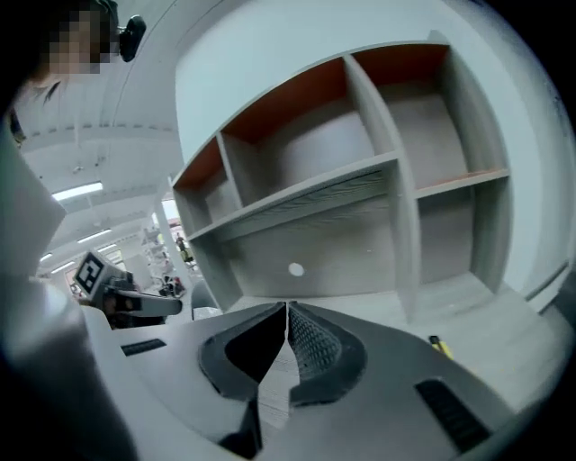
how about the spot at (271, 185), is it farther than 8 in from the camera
Yes
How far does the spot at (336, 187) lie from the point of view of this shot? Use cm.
The camera sees the spot at (336, 187) at a depth of 30.1 cm.
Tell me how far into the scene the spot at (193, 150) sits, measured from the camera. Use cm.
The spot at (193, 150) is at a depth of 47.8 cm.
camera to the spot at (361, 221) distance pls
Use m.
From where the picture was taken, the spot at (361, 221) is about 0.314 m away.
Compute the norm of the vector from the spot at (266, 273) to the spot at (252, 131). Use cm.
A straight line from the spot at (266, 273) to the spot at (252, 131) would be 46.2 cm long.
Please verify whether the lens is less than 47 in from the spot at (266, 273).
Yes
